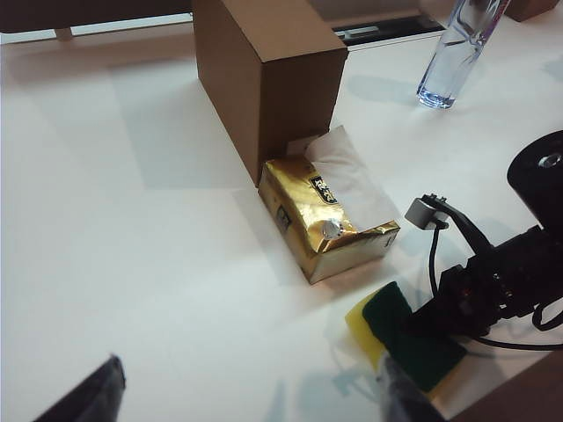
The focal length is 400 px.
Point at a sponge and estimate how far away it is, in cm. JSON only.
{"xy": [427, 358], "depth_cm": 37.1}
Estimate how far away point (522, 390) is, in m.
0.387
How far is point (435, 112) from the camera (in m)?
0.634
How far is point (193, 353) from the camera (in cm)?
36.3
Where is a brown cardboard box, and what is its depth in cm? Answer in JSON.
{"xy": [270, 59], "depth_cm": 35.9}
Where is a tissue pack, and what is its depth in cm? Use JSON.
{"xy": [327, 246], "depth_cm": 38.3}
